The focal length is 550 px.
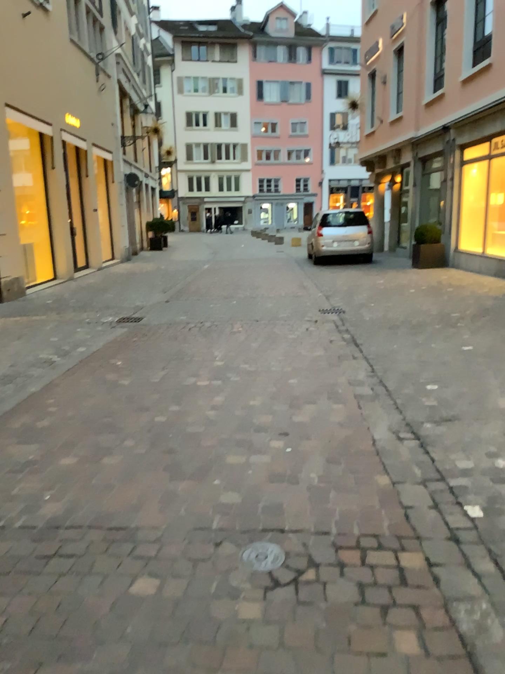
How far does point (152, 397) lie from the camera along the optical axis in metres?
4.11

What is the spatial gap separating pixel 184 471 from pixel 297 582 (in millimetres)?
1056

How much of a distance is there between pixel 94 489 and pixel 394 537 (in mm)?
1431

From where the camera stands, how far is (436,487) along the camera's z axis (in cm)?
271

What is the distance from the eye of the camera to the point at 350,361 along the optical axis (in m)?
4.91

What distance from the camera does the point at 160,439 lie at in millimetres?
3334

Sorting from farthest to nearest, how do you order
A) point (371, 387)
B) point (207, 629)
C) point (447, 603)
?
point (371, 387)
point (447, 603)
point (207, 629)

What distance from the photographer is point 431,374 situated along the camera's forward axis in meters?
4.43

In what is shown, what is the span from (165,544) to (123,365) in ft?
9.44

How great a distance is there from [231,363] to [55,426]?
172cm

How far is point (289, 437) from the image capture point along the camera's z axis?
11.0 feet

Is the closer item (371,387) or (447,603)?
(447,603)

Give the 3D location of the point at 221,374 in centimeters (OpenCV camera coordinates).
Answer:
(-25, 37, 462)

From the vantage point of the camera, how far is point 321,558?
2139 millimetres

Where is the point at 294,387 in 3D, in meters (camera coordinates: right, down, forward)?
(0.33, 0.44, 4.26)

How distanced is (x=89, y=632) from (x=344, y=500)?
4.15 feet

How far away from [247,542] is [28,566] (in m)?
0.85

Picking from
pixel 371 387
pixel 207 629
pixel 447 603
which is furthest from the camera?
pixel 371 387

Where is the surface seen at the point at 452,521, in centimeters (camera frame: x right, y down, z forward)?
(87, 83, 241)

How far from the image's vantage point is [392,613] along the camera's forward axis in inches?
72.5

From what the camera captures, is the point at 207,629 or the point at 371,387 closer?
the point at 207,629

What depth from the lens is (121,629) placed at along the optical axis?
5.82ft
